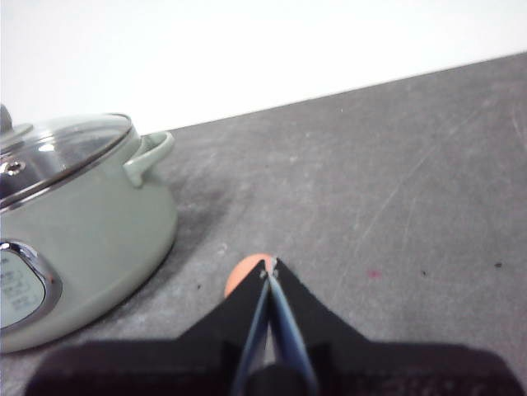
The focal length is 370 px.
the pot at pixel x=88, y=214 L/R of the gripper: Left
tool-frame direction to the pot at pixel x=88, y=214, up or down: Down
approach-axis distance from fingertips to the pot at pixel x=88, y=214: 16 centimeters
